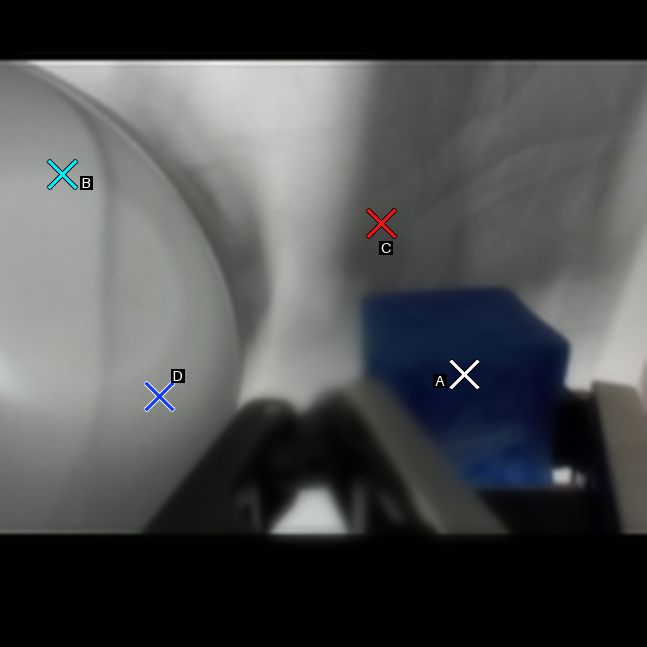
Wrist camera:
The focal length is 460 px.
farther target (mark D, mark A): mark D
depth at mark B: 185 mm
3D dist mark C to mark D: 125 mm
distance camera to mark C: 181 mm
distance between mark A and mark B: 172 mm
